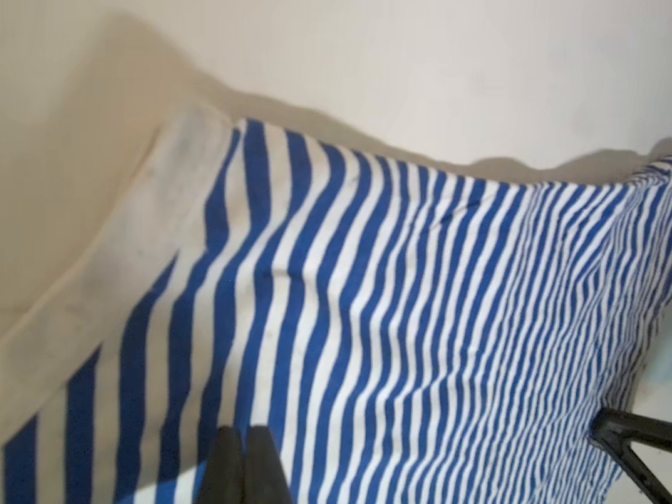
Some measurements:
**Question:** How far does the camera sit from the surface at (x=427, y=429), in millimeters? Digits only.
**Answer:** 168

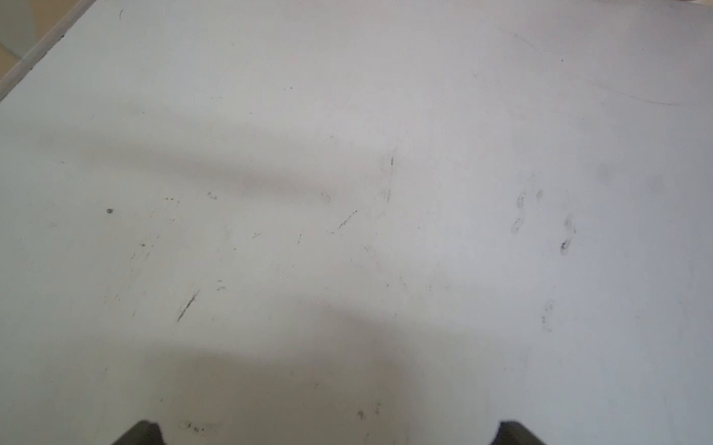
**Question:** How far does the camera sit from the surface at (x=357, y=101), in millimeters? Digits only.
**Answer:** 224

